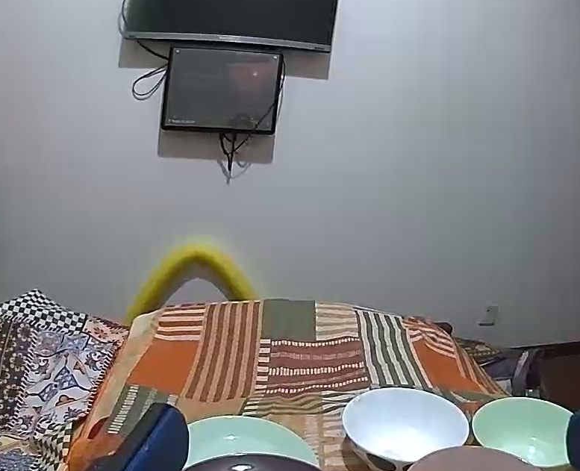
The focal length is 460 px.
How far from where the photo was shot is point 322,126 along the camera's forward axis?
1.647 meters

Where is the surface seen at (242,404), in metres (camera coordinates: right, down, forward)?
(-0.080, 0.258, 0.677)

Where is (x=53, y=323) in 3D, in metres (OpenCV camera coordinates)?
(-0.551, 0.184, 0.939)

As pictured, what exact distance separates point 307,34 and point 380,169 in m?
0.580

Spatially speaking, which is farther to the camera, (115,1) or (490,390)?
(115,1)

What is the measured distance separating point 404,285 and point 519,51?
1142 mm

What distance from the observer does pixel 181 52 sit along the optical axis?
1.451 metres

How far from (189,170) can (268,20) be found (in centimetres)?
58.9

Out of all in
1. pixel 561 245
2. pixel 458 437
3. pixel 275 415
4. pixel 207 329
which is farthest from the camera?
pixel 561 245

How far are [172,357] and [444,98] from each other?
4.650ft

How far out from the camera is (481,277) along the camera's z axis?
1882 millimetres

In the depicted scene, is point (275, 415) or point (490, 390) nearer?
point (275, 415)

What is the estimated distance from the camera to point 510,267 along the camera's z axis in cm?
189.8

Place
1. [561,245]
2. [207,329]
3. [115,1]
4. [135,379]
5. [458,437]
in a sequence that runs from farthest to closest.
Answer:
[561,245]
[115,1]
[207,329]
[135,379]
[458,437]

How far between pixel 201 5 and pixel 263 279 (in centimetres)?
102.6

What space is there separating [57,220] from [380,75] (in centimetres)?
131.6

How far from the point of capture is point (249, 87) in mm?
1509

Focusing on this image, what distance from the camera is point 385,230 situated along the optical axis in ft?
5.795

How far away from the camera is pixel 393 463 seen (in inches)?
16.38

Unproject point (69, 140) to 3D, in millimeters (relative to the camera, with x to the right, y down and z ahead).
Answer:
(-817, -351, 1517)

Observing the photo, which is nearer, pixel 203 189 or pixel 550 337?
pixel 203 189

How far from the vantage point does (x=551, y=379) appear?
183.3 cm

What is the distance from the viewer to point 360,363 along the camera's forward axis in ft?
2.650
